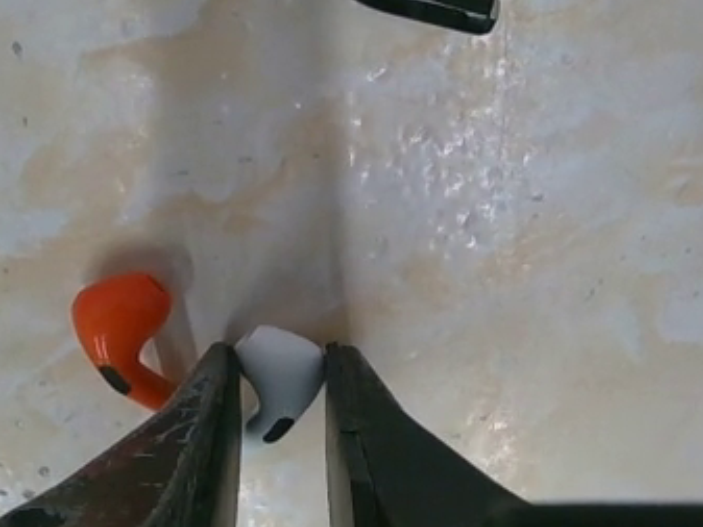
Would point (224,28) be farther from the viewpoint than the white earbud at (276,384)? Yes or no?
No.
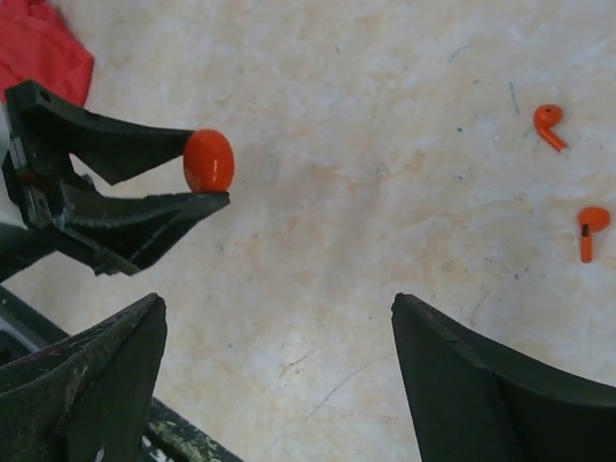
Would the case at (208,159) be farther from the viewpoint than point (109,240)? Yes or no?
Yes.
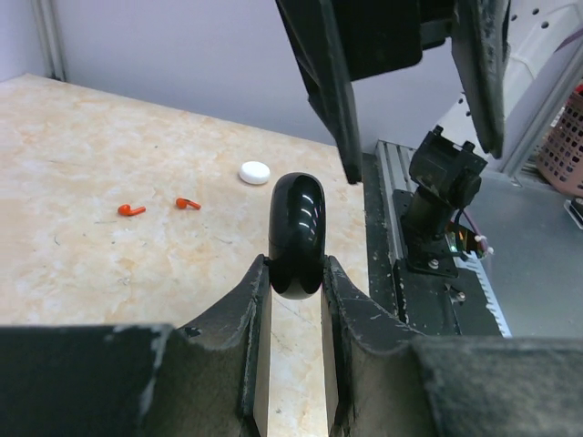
Would the white disc at (255,172) be farther from the viewpoint than the glossy black charging case at (296,232)? Yes or no?
Yes.
